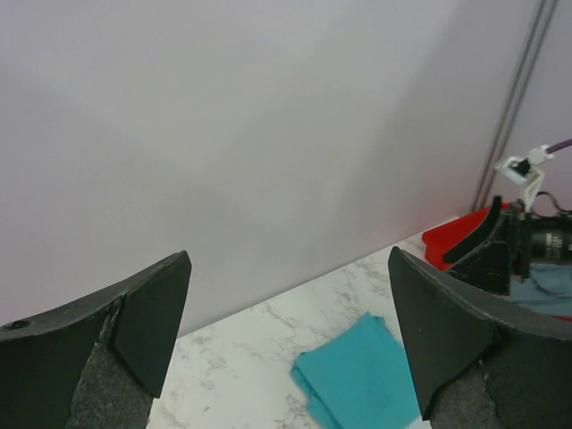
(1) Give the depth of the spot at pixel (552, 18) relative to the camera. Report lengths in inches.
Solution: 28.2 inches.
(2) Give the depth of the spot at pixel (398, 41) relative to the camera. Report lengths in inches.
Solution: 24.3 inches.
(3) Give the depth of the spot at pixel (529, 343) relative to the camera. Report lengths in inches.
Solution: 2.4 inches.
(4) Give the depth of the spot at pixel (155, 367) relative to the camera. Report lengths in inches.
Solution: 4.4 inches.
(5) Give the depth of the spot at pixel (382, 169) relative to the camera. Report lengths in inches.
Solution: 30.3 inches.
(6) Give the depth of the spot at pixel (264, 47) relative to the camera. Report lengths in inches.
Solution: 20.4 inches.
